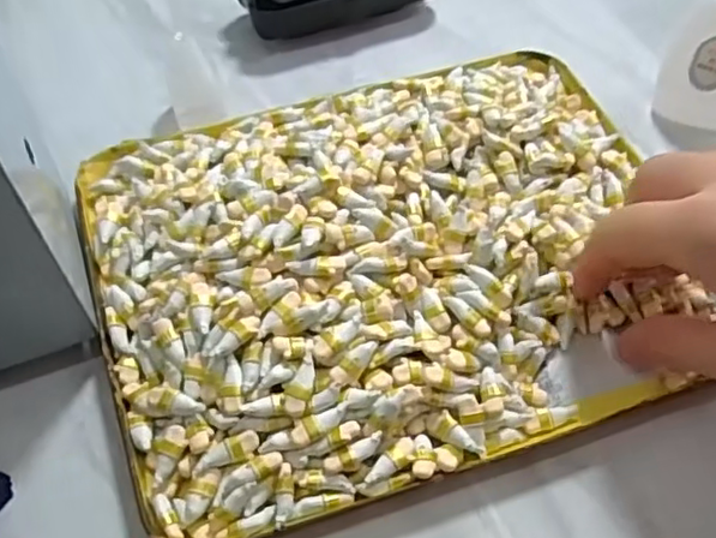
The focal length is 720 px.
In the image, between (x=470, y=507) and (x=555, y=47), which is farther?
(x=555, y=47)

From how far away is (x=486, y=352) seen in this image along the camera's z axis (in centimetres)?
26.8

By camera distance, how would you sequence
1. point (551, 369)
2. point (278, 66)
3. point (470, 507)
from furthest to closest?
1. point (278, 66)
2. point (551, 369)
3. point (470, 507)

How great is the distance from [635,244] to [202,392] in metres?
0.159

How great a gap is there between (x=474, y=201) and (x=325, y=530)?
5.94 inches

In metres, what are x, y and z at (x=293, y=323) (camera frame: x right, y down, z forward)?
(-0.023, 0.020, 0.261)

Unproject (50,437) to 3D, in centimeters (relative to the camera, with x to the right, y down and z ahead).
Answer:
(-11.7, 6.4, 27.1)

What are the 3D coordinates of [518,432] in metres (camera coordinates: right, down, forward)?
(0.060, 0.061, 0.262)

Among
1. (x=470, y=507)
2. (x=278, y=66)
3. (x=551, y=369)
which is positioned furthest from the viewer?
(x=278, y=66)

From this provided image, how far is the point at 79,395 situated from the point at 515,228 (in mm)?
184

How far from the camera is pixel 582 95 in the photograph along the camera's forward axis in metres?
0.365

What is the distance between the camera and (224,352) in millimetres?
260

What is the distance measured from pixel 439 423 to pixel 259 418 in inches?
2.54

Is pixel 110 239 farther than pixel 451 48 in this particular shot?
No

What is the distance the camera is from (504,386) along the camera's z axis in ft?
0.871

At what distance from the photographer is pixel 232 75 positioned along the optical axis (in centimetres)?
39.7

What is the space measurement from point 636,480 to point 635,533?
0.065 feet

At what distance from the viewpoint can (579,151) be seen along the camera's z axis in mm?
323

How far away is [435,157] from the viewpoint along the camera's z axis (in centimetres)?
32.0

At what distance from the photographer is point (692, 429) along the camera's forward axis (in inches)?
10.62

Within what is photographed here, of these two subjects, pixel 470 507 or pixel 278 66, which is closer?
pixel 470 507

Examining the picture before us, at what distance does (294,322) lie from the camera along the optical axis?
0.261 metres

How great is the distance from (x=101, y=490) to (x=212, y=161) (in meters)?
0.152
